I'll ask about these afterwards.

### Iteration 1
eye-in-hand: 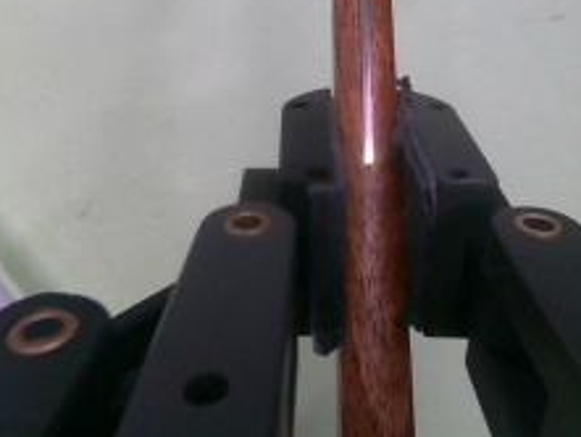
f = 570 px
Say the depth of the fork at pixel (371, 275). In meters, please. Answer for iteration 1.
0.094m.

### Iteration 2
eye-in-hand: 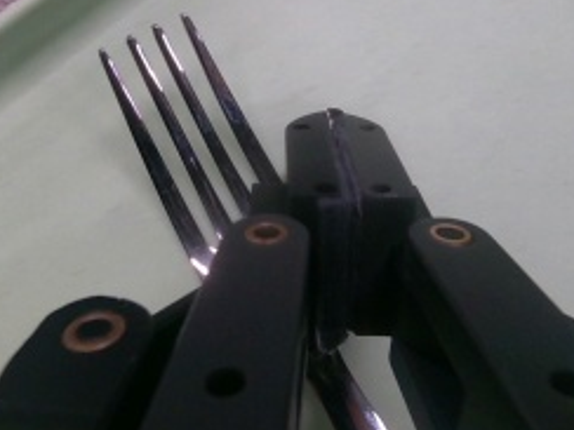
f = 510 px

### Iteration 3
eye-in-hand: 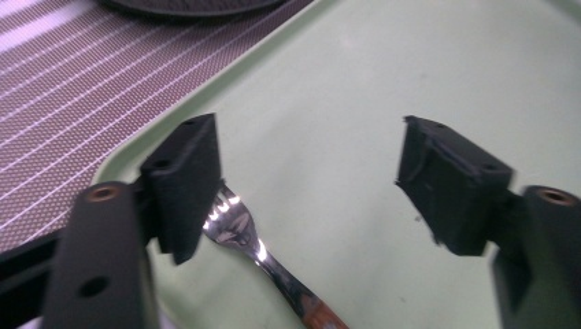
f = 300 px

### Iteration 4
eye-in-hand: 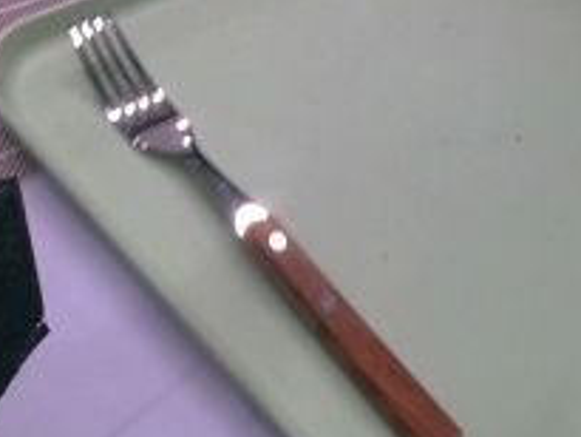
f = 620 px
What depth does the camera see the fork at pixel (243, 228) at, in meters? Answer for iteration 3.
0.150m.
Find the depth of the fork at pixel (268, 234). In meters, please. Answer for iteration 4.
0.219m.
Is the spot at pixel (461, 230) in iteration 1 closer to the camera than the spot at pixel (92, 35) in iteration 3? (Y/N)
Y.
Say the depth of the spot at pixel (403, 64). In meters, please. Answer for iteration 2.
0.114m.
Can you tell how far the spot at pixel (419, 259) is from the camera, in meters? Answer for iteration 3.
0.160m.
